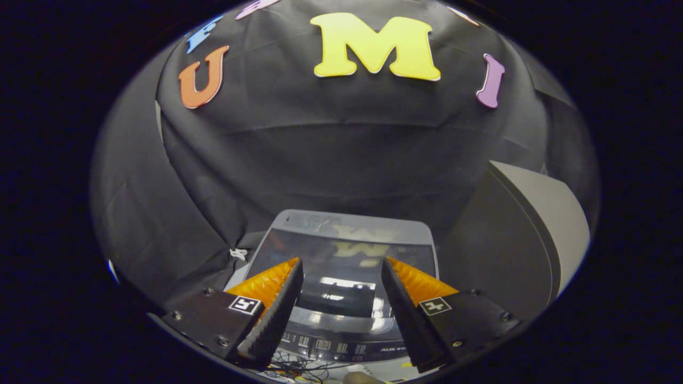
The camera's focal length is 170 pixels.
closest between the spot at [205, 245] and the grey top-loading washing machine located at [341, 224]	The grey top-loading washing machine located at [341, 224]
farther object (the spot at [307, 176] | the spot at [328, 241])	The spot at [307, 176]
camera depth of the spot at [423, 142]	50.7cm
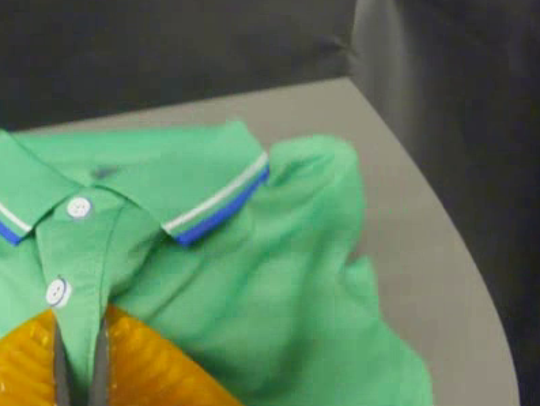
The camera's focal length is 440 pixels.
closest between the grey table located at [426, 241] and the spot at [342, 36]	The grey table located at [426, 241]
farther object (the spot at [323, 85] | the spot at [388, 211])	The spot at [323, 85]
camera depth of the spot at [174, 26]	58.1cm
